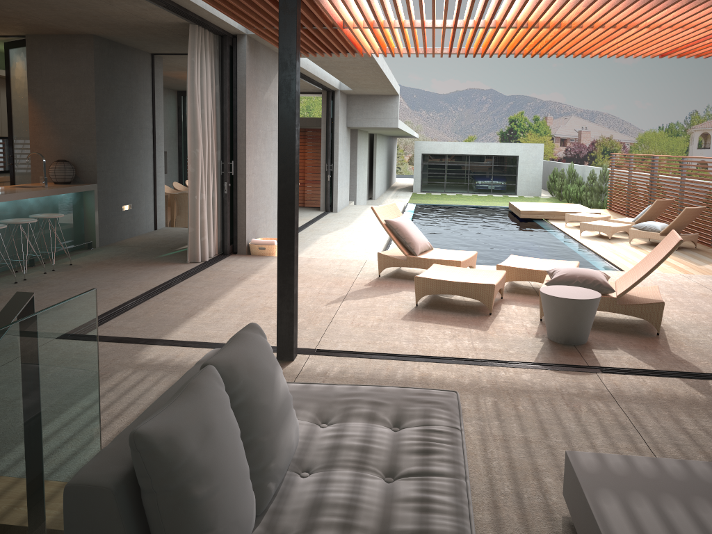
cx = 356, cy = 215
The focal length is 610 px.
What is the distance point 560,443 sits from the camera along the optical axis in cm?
320

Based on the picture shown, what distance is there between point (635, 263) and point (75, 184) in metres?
8.66

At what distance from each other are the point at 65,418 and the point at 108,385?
6.09ft

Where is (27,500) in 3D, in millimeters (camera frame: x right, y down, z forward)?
(-1026, 892, 1919)

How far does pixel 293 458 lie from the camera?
2242mm

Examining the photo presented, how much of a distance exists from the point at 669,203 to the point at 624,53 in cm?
656

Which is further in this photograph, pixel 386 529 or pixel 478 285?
pixel 478 285

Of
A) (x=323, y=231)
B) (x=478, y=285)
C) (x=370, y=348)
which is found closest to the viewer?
(x=370, y=348)

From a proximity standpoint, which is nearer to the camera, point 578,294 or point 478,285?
point 578,294

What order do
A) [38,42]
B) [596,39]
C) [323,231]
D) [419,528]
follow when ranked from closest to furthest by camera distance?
[419,528] < [596,39] < [38,42] < [323,231]

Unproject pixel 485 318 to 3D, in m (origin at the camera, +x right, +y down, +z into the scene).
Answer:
(1.18, 0.94, 5.58)

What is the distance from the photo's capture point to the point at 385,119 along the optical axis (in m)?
17.6

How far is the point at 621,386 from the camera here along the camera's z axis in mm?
3988

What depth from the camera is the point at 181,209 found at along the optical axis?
11669mm

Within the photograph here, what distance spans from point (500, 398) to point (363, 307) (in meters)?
2.26

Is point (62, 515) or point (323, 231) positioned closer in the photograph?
point (62, 515)

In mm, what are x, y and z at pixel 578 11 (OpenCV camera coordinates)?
(2051, -1883, 5673)

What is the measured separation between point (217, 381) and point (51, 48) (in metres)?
8.24

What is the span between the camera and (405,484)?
2069 mm

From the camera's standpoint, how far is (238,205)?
27.6 ft

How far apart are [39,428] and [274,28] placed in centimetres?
560

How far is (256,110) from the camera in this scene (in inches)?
345

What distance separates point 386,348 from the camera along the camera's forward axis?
15.5 feet
